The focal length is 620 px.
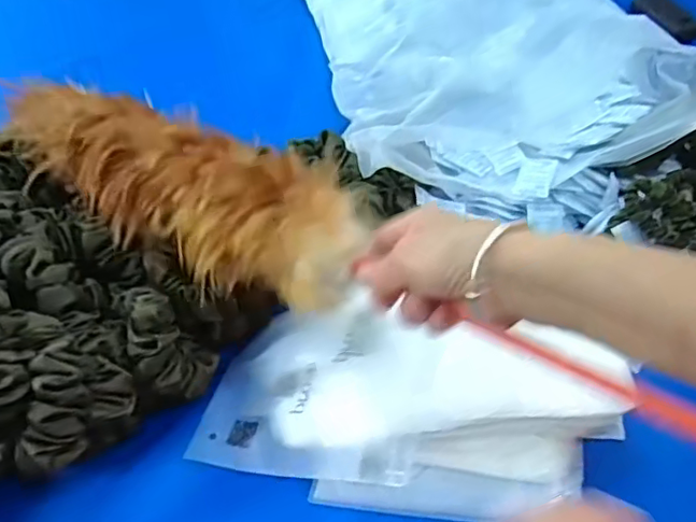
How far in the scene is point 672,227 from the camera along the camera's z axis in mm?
508

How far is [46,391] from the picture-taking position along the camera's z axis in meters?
0.417

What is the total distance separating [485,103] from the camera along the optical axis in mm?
643

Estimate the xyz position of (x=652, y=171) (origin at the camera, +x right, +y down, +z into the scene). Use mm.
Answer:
(293, -87, 572)

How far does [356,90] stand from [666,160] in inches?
13.24

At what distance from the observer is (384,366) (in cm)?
43.8

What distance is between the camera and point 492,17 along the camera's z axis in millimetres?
771

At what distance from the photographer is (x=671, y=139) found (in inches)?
20.93

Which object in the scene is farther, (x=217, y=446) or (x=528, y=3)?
(x=528, y=3)

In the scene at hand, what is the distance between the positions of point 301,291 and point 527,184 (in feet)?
0.871

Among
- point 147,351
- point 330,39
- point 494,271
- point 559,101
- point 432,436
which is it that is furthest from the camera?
point 330,39

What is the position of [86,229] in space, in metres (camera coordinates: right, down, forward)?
(-0.209, -0.024, 0.551)

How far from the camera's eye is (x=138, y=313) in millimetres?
458

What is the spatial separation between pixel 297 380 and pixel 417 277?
0.181 m

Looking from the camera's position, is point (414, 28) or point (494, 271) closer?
point (494, 271)

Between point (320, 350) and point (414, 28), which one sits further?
point (414, 28)

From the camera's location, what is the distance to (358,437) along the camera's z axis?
0.422m

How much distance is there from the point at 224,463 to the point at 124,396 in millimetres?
83

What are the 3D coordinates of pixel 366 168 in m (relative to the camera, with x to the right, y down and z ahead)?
(0.018, -0.079, 0.550)

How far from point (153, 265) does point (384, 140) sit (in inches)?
8.53

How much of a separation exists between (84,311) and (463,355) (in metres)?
0.274

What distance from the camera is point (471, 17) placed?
76.6 cm

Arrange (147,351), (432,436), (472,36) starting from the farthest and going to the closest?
1. (472,36)
2. (147,351)
3. (432,436)
